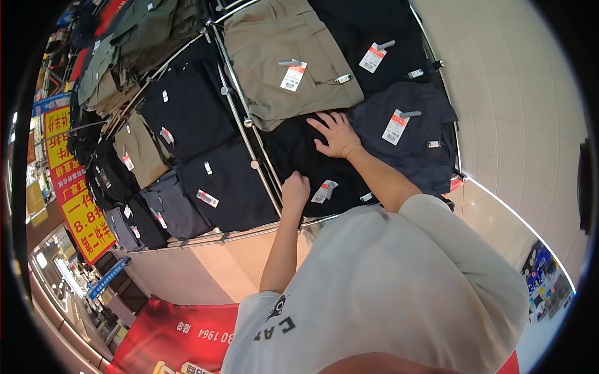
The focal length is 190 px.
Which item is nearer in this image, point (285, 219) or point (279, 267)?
point (279, 267)

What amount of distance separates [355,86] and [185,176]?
64.6 centimetres

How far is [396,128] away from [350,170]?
183 mm

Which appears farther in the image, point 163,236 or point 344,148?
point 163,236

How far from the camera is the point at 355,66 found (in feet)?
1.380

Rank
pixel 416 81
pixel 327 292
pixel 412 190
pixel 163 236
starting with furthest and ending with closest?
pixel 163 236
pixel 416 81
pixel 412 190
pixel 327 292

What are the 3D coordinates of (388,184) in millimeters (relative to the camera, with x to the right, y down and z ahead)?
(179, -4, 364)

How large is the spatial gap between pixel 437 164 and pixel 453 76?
0.271 m

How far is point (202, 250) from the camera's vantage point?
1.884m

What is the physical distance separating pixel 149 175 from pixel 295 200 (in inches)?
26.52

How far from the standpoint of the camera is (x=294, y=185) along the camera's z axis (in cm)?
49.9

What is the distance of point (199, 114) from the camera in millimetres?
511

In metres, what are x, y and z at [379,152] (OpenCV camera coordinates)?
(0.220, -0.095, 0.497)

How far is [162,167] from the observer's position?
630 mm

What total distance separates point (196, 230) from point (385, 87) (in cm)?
92.4

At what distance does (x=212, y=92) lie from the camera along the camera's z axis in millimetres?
469

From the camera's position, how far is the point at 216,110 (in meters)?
0.508

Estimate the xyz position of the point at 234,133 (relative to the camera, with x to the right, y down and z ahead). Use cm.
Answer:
(-20.6, -16.5, 55.3)

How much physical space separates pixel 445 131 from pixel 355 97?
288 mm

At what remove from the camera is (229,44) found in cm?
41.2

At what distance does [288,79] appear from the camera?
46.2cm

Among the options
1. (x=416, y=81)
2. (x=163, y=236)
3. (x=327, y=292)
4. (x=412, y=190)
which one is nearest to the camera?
(x=327, y=292)

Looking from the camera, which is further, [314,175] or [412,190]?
[314,175]
